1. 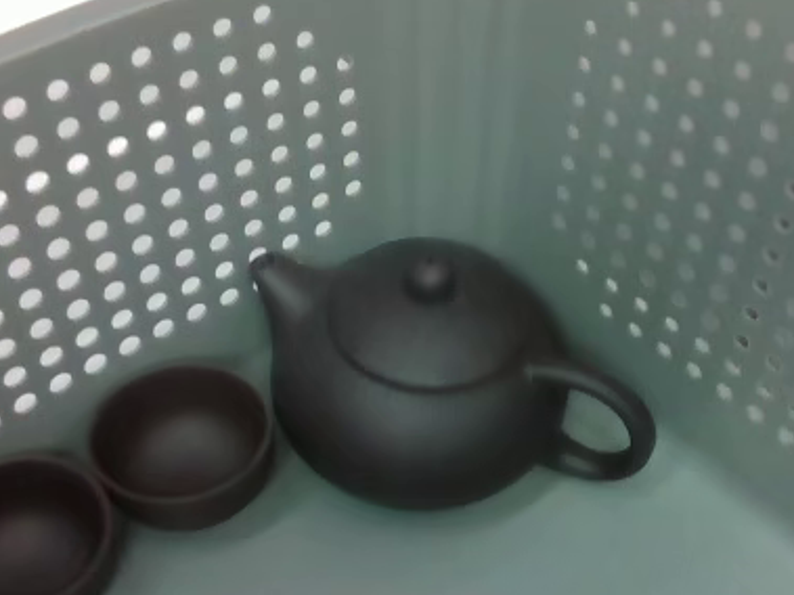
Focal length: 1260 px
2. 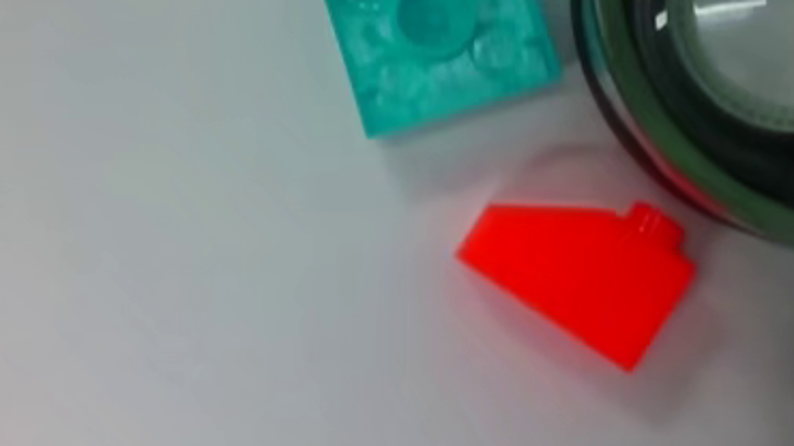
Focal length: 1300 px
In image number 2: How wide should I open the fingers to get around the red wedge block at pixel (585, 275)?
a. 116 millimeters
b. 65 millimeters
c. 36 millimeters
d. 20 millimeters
d
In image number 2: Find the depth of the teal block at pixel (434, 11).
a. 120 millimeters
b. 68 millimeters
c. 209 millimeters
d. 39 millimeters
c
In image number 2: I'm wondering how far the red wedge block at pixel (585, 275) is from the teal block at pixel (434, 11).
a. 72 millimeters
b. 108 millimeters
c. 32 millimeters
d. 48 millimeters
d
